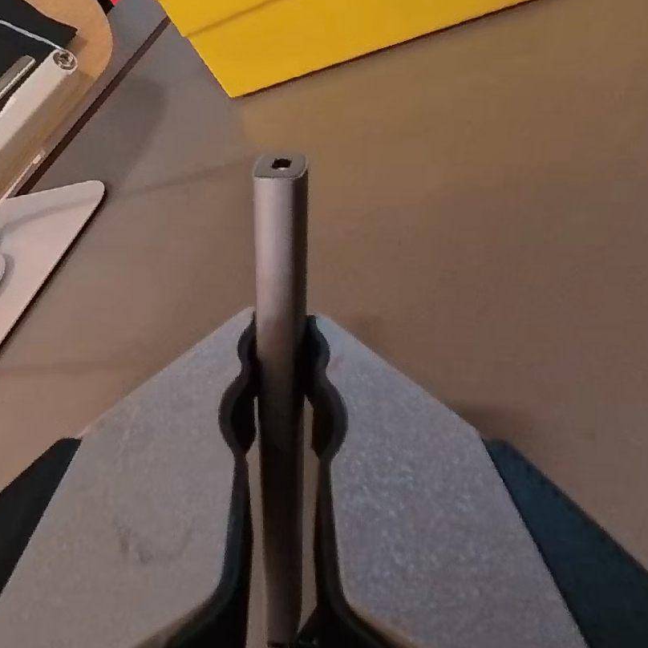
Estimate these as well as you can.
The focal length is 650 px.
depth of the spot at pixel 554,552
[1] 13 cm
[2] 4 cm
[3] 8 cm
[3] 8 cm

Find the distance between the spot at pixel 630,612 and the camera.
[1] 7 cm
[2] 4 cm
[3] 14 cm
[1] 7 cm

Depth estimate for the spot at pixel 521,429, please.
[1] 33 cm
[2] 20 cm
[2] 20 cm

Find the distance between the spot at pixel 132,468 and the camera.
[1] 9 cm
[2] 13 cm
[1] 9 cm

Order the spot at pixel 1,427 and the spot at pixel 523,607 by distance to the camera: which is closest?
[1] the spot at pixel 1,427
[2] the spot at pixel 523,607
[2] the spot at pixel 523,607

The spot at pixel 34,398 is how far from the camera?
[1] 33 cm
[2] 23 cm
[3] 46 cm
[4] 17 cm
[1] 33 cm

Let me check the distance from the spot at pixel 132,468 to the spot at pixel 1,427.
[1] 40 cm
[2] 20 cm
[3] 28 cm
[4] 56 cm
[3] 28 cm

